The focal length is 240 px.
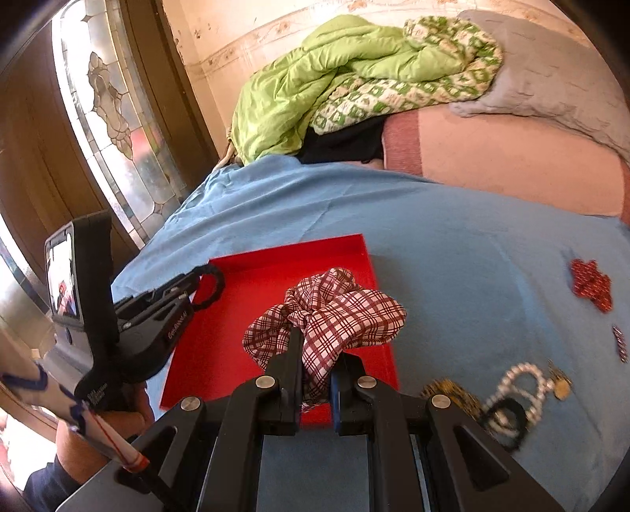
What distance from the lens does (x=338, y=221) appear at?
0.428m

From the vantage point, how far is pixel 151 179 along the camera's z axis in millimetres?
819

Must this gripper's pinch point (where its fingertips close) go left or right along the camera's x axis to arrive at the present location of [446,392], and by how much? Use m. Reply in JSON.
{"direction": "right", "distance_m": 0.124}

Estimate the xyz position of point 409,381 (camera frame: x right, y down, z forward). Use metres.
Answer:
(0.096, 0.107, 0.204)

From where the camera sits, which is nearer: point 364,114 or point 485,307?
point 485,307

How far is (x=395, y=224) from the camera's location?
0.384 meters

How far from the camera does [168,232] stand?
53.8 cm

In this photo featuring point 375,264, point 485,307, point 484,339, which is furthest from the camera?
point 375,264

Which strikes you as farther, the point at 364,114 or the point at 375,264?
the point at 364,114

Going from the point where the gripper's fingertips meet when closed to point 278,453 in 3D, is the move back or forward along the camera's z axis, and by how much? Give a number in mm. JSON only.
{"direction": "forward", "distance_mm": 47}

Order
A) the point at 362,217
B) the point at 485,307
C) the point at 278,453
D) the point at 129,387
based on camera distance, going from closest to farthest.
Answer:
the point at 129,387 → the point at 278,453 → the point at 485,307 → the point at 362,217

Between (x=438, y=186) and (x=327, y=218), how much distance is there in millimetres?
268

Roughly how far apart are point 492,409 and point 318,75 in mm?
755

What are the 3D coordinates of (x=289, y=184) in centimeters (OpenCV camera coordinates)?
(-4.8, -19.6, 51.8)

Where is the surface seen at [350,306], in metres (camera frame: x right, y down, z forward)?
(0.019, 0.017, 0.113)

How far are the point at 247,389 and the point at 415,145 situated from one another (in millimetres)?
587

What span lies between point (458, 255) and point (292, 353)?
0.306 metres

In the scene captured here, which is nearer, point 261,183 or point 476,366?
point 476,366

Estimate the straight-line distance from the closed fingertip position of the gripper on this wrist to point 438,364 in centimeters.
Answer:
16.0

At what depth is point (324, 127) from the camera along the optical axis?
0.572 metres

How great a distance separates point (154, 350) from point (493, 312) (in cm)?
32.8

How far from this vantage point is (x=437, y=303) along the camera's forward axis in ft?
0.852

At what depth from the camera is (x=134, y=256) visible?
2.669 ft

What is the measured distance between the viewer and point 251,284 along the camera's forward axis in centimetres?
34.6

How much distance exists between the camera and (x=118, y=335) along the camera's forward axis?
105mm

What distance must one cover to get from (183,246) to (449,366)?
514 millimetres

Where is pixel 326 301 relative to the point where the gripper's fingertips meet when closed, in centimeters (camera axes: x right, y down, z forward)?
(0.7, -2.1, 0.1)
